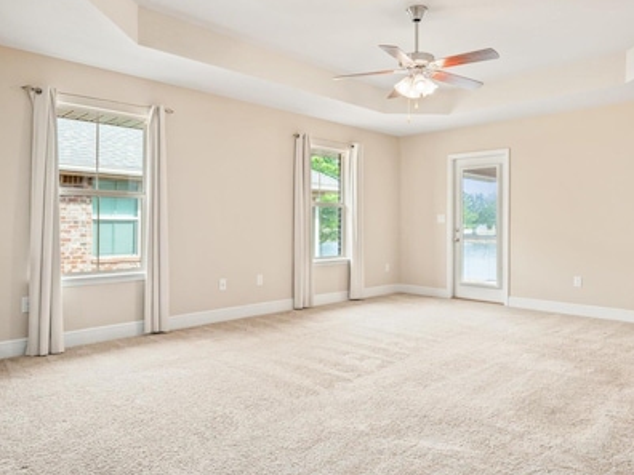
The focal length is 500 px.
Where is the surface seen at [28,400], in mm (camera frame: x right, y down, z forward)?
(-1922, 1087, 3467)

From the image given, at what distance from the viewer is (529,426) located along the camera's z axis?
2.89 m

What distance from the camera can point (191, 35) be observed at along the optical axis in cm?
465

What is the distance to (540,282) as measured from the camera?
666 centimetres

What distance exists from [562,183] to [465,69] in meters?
2.07

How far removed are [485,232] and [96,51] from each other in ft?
18.3

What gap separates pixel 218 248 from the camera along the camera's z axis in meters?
6.01

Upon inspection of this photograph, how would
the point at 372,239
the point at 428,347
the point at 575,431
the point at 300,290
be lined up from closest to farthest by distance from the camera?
the point at 575,431 → the point at 428,347 → the point at 300,290 → the point at 372,239

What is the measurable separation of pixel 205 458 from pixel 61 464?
69 centimetres

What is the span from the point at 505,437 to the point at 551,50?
4.15 m

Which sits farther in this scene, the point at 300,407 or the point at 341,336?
the point at 341,336

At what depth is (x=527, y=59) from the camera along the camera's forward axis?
17.8ft

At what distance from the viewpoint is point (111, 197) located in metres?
5.21

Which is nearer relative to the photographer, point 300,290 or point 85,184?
point 85,184

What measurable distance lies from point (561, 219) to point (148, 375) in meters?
5.34

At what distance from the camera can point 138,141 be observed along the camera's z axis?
5.40 metres

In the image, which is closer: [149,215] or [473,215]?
[149,215]

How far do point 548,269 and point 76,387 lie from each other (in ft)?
18.6

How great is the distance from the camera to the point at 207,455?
8.57ft

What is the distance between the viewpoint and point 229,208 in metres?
6.10

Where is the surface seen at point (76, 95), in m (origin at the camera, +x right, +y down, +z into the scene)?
(-2.30, -1.37, 4.87)

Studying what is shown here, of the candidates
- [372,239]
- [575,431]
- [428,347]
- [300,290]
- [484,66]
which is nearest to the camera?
[575,431]

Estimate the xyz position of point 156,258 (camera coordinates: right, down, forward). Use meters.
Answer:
(-1.68, 0.21, 5.35)
